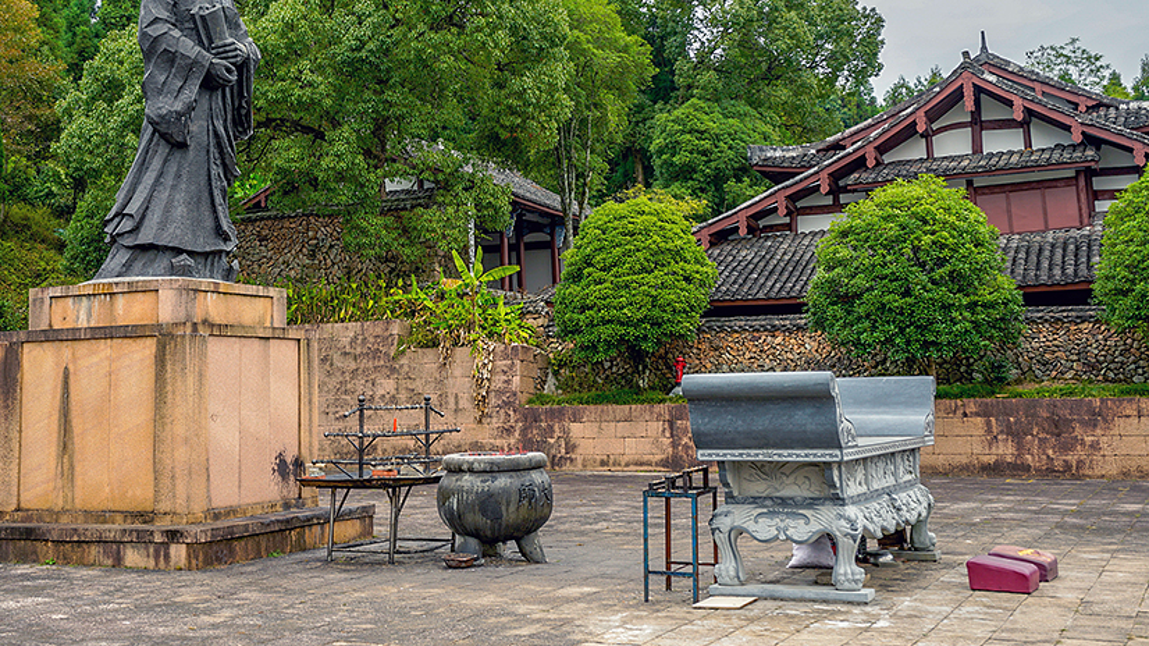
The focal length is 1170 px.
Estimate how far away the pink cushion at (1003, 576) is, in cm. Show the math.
Endpoints: (967, 571), (1039, 576)
Physical span ≈ 38.5 cm
Span in pixels = √((1039 − 967)² + (576 − 571)²) = 72 px
Distance from the camera = focal length × physical span ÷ span in pixels = 1170 × 38.5 ÷ 72 = 625.6 cm
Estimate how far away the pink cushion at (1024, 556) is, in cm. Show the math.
Endpoints: (995, 546), (1056, 577)
Physical span ≈ 38.8 cm
Span in pixels = √((1056 − 995)² + (577 − 546)²) = 68 px
Distance from the camera = focal length × physical span ÷ span in pixels = 1170 × 38.8 ÷ 68 = 667.6 cm
